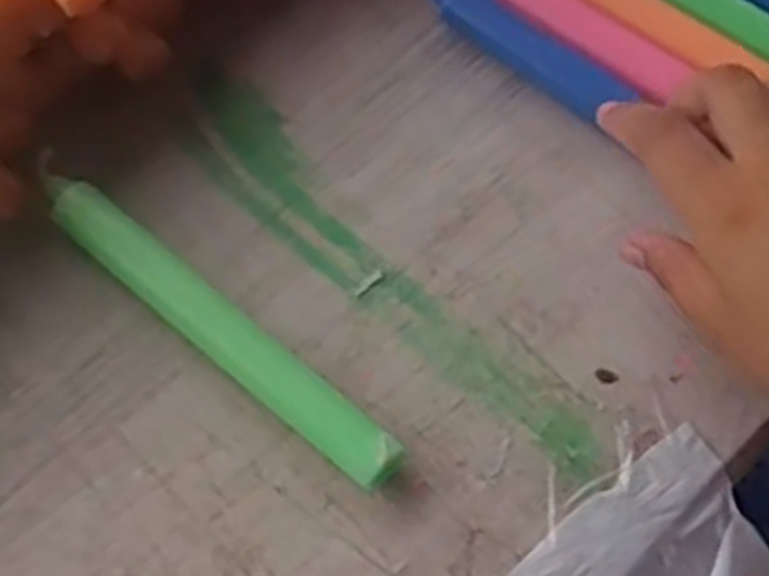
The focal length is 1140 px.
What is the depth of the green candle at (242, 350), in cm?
40.2
